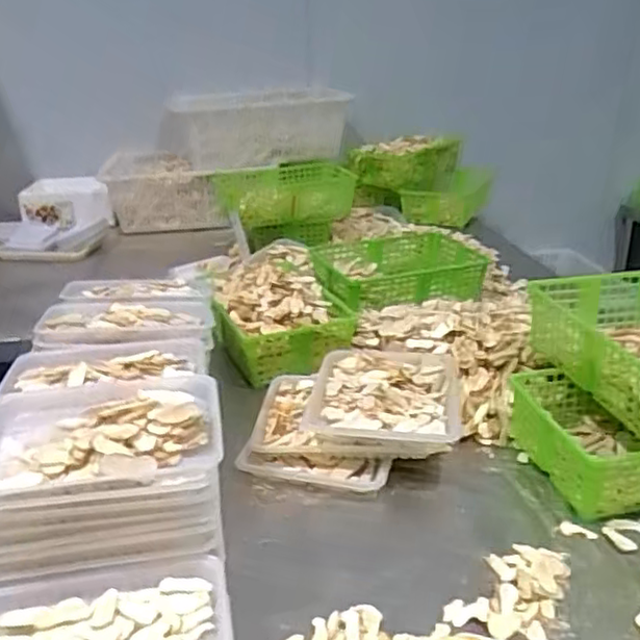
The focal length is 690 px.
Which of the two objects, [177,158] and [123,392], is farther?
[177,158]

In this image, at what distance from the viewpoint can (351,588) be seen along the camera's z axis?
2.465ft

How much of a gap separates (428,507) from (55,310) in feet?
1.94

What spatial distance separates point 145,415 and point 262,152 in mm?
1542

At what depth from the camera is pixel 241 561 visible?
78.0 centimetres

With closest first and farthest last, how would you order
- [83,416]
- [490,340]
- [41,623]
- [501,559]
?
1. [41,623]
2. [83,416]
3. [501,559]
4. [490,340]

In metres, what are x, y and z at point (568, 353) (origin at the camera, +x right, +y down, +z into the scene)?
(0.338, 0.045, 0.948)

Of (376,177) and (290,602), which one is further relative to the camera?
(376,177)

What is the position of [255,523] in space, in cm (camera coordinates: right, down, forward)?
(-8.0, 25.2, 84.8)

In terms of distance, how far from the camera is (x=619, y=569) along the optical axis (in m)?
0.78

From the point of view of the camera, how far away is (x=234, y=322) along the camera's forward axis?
4.063ft

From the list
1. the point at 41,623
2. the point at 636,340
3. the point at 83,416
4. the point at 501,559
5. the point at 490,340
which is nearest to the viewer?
the point at 41,623

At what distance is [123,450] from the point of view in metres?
0.64

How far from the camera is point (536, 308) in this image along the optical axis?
3.368ft

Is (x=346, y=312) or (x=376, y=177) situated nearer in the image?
(x=346, y=312)

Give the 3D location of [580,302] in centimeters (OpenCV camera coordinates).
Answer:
(37.5, -2.6, 100.6)

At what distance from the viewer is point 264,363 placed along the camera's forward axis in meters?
1.16

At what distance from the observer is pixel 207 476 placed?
64.3cm

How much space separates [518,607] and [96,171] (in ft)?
6.15

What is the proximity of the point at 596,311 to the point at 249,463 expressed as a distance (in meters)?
0.55

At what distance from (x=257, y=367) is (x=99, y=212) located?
118.5 centimetres

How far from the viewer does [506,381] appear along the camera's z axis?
3.437 feet

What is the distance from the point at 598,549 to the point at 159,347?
58.7 cm
